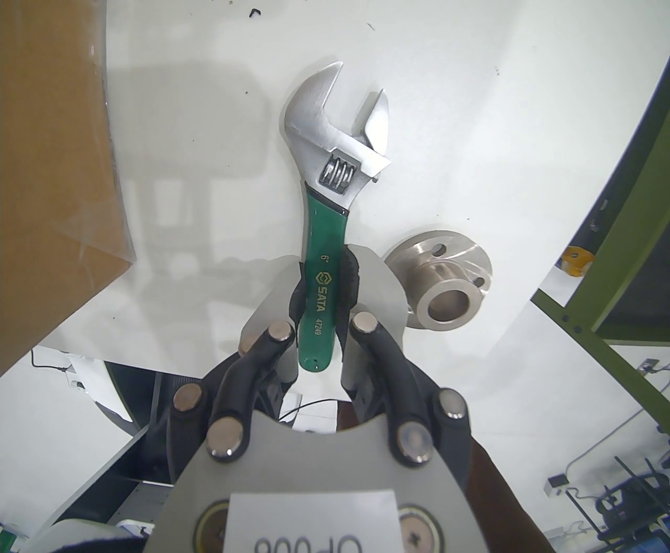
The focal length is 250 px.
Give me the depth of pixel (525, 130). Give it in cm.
approx. 9.6 cm
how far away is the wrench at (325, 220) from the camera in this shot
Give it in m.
approx. 0.110 m
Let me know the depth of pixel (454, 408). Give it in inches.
approx. 2.6 in
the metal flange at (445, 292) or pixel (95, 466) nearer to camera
the metal flange at (445, 292)
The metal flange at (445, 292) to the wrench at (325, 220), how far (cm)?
approx. 6.6 cm
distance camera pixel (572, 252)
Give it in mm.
approx. 513 mm
